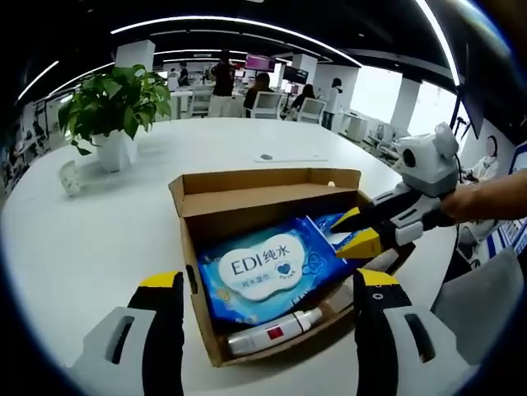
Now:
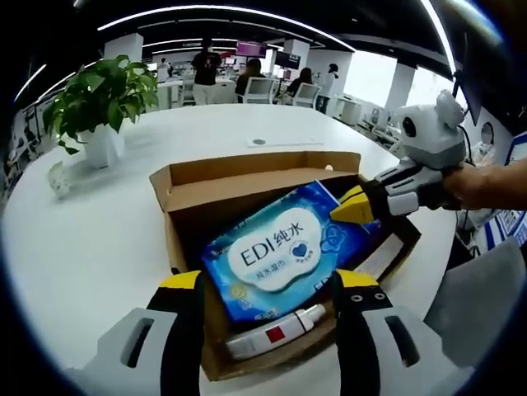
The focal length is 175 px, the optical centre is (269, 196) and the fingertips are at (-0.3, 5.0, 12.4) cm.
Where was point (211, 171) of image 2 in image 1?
[221, 183]
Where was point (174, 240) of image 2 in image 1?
[188, 243]
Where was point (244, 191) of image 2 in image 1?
[253, 203]
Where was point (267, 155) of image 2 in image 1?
[273, 171]
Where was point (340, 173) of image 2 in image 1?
[341, 189]
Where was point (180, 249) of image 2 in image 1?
[193, 252]
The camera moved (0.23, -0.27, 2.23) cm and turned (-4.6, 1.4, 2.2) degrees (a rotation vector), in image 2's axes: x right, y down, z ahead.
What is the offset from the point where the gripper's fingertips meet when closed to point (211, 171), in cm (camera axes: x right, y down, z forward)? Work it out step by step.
Same point in image 1: (221, 183)
Lens distortion: small
Corrected for the turn = (221, 183) rotated by (4.6, -1.4, -2.2) degrees = (215, 171)
Parallax in x = 215 − 211 = 4 px, too small to triangulate
Depth by eye ≈ 30.8 cm
Right of the camera ≈ -10.8 cm
Down from the camera ≈ -4.7 cm
From the fingertips = (right, down, depth) − fingertips = (-10.8, -4.7, 30.8) − (-0.3, 5.0, 12.4) = (-10.5, -9.7, 18.4) cm
Is that point where the fingertips would close? no
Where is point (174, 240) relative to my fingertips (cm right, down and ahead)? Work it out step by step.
Same point in image 1: (188, 243)
Lens distortion: too large to triangulate
Depth by eye ≈ 13.8 cm
Right of the camera ≈ -8.7 cm
Down from the camera ≈ 4.0 cm
From the fingertips = (right, down, depth) − fingertips = (-8.7, 4.0, 13.8) − (-0.3, 5.0, 12.4) = (-8.4, -1.0, 1.4) cm
Is that point where the fingertips would close? no
